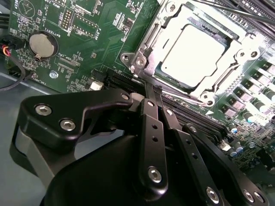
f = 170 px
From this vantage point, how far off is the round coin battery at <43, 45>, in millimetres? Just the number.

139

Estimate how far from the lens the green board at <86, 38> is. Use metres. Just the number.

0.141

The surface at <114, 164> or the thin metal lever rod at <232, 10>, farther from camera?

thin metal lever rod at <232, 10>

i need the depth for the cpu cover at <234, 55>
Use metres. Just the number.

0.141

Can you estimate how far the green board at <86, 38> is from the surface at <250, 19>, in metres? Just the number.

0.130

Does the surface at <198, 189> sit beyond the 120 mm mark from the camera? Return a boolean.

False

